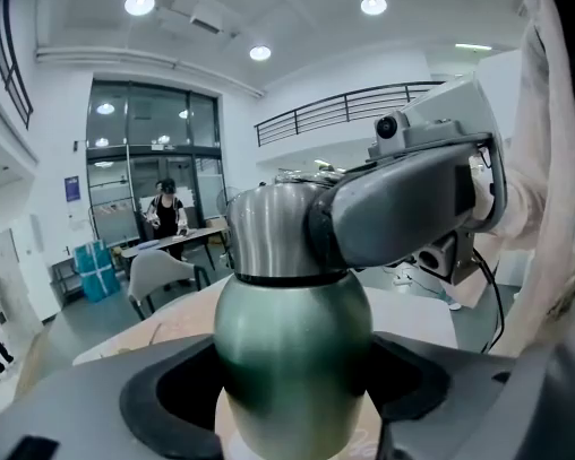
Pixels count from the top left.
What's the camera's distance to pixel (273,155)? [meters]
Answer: Close to 5.54 m.
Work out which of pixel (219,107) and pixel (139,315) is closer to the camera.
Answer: Pixel (139,315).
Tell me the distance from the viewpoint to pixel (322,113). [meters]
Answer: Pixel (322,113) sits about 4.31 m away.
